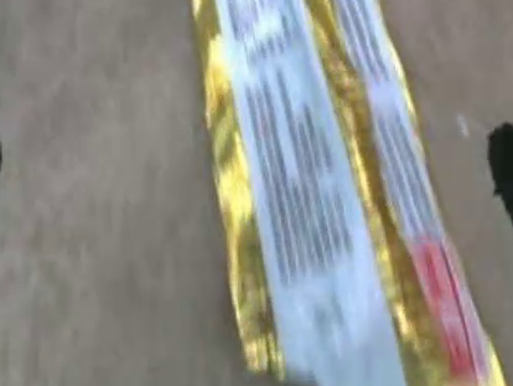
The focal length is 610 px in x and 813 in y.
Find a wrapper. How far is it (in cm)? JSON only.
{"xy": [356, 313], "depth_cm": 17.6}
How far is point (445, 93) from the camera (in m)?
0.202
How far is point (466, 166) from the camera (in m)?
0.194
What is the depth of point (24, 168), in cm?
23.7
